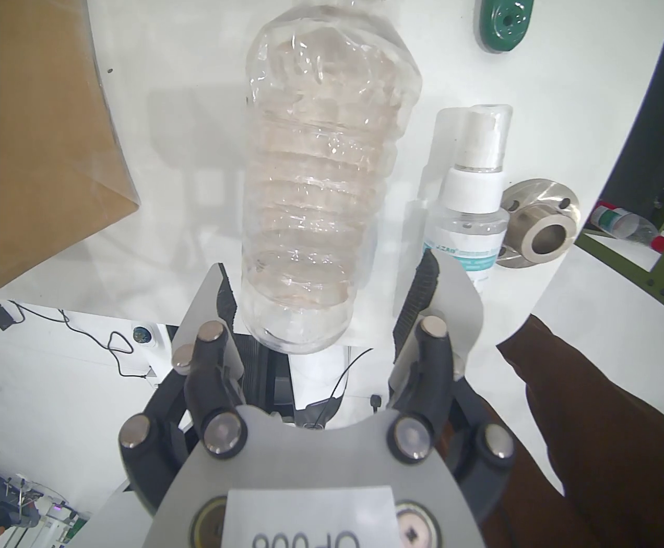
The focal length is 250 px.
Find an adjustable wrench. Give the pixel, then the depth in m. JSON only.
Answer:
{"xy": [505, 20], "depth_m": 0.096}

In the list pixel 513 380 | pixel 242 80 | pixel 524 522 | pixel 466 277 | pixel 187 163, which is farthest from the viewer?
pixel 513 380

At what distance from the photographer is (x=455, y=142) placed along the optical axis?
0.429 ft

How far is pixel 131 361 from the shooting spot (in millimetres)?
1244

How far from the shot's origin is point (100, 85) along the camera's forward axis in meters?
0.120

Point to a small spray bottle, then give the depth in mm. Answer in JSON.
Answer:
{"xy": [472, 205], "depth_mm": 119}

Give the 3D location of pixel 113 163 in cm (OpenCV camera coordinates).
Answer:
(-13.2, -6.6, 13.5)

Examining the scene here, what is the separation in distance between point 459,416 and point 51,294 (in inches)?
12.98

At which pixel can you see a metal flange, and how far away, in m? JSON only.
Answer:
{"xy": [541, 222], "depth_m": 0.130}

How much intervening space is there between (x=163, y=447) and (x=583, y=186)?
22.8 cm

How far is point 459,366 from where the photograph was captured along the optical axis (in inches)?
3.12

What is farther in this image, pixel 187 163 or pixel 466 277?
pixel 187 163

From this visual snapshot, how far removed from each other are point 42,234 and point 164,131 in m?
0.081

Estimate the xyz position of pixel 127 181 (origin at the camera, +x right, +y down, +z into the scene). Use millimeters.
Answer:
(-131, -58, 147)

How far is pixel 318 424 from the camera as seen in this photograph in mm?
746

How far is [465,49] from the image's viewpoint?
108mm

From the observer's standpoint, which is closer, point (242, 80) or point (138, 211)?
point (242, 80)

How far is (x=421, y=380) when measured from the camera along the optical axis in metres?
0.072

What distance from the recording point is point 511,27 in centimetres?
9.7

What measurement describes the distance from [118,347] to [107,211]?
148.6 cm

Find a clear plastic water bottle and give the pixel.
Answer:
(322, 170)
